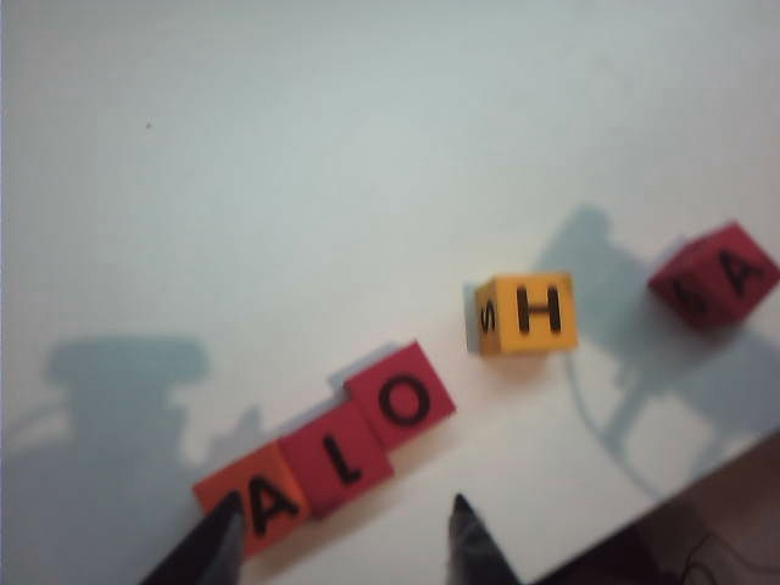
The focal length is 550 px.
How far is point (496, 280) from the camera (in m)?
0.348
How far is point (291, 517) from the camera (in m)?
0.319
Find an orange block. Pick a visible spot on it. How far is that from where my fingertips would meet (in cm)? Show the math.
Where the fingertips would meet: pixel (346, 515), depth ≈ 9.5 cm
Orange block: pixel (261, 475), depth ≈ 31.9 cm
Ahead = object depth − fingertip depth = 31.9 − 9.5 = 22.4 cm
Right of the fingertips ≈ -7.1 cm
Down from the fingertips ≈ 6.7 cm
Straight-line distance = √(ahead² + right² + down²) = √(22.4² + (-7.1)² + 6.7²) = 24.4 cm
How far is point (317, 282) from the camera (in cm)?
38.6
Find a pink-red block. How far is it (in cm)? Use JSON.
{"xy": [722, 274], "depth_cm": 36.3}
